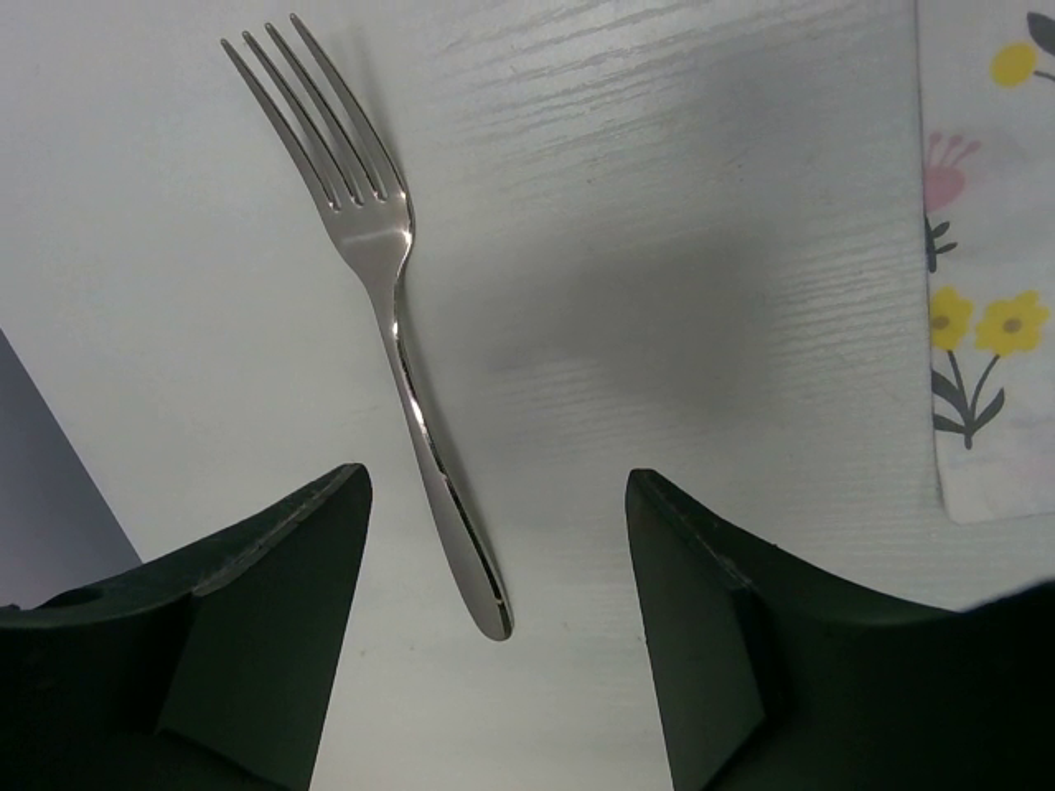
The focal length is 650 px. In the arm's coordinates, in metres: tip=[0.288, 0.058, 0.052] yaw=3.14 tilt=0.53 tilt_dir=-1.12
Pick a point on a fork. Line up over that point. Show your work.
Fork: pixel (350, 173)
Where the gripper would land: (533, 414)
Gap right in the image: about -0.048 m
Gap up in the image: about 0.064 m
Image right, in the arm's axes = (cos(yaw), sin(yaw)) = (cos(3.14), sin(3.14)) = (-1.000, 0.002)
Image up, in the arm's axes = (-sin(yaw), cos(yaw)) = (-0.002, -1.000)
Move = gap right * image right + gap up * image up = -0.048 * (-1.000, 0.002) + 0.064 * (-0.002, -1.000) = (0.048, -0.064) m
New position = tip + move = (0.288, 0.058) + (0.048, -0.064) = (0.336, -0.006) m
Distance to move = sqrt(0.048^2 + (-0.064)^2) = 0.080 m
Lined up already (within 0.02 m)? 0.080 >= 0.02, so no
